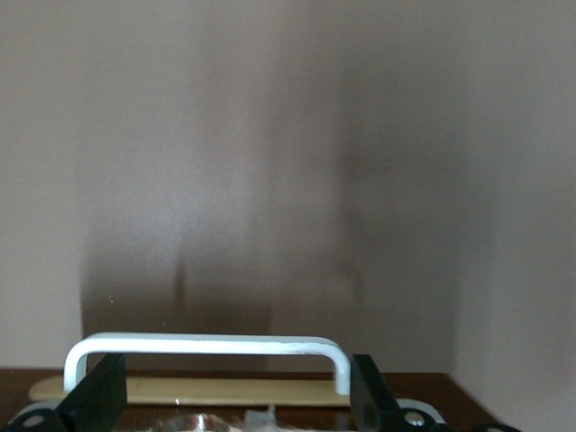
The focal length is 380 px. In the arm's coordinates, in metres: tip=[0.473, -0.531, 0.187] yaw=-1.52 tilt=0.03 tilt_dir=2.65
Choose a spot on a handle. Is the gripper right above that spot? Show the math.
Handle: at (137, 343)
Spot straight below the gripper: (255, 263)
Error right in the picture ≈ -0.055 m
Error up in the picture ≈ -0.005 m
Picture right, in the arm's axes = (cos(yaw), sin(yaw)) = (cos(-1.52), sin(-1.52)) = (0.051, -0.999)
Picture up, in the arm's axes = (-sin(yaw), cos(yaw)) = (0.999, 0.051)
Move = error right × picture right + error up × picture up = -0.055 × (0.051, -0.999) + (-0.005) × (0.999, 0.051) = (-0.008, 0.055) m
New position = tip + move = (0.473, -0.531) + (-0.008, 0.055) = (0.465, -0.476) m
Length of the move = √((-0.008)² + 0.055²) = 0.056 m
Lined up (within 0.02 m)? 0.056 ≥ 0.02, so no
